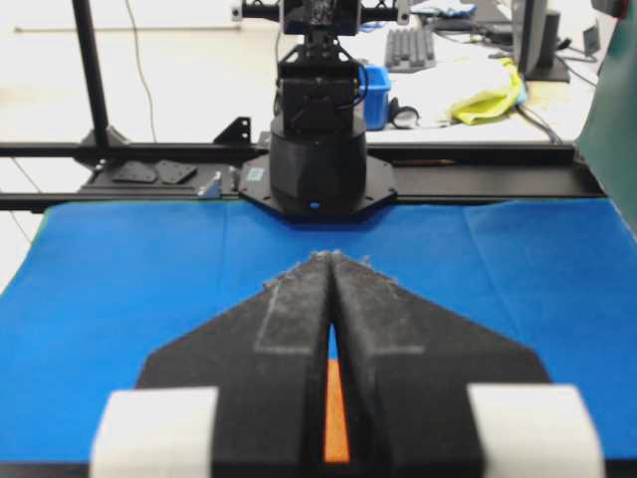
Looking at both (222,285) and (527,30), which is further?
(527,30)

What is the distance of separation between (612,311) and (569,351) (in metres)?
0.075

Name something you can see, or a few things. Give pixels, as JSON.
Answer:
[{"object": "towel", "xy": [337, 419]}]

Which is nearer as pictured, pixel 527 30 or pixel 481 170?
pixel 481 170

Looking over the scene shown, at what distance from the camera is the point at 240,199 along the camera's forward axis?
2.634ft

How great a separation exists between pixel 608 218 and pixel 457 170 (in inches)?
7.95

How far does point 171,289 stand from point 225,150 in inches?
11.67

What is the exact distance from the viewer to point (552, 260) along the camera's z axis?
0.690 metres

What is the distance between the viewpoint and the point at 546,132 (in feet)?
3.508

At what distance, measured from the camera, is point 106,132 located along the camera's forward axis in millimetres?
895

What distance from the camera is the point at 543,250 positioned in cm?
70.7

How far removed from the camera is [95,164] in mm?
910

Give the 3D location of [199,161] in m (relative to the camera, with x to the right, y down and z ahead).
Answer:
(-0.161, -0.121, 0.903)

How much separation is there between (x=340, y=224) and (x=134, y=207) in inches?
10.05

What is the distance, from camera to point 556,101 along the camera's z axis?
1220 mm

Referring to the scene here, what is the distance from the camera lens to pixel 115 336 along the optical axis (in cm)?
60.1

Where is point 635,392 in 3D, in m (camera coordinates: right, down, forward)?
(0.272, 0.122, 0.547)

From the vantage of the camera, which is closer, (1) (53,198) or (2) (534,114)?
(1) (53,198)
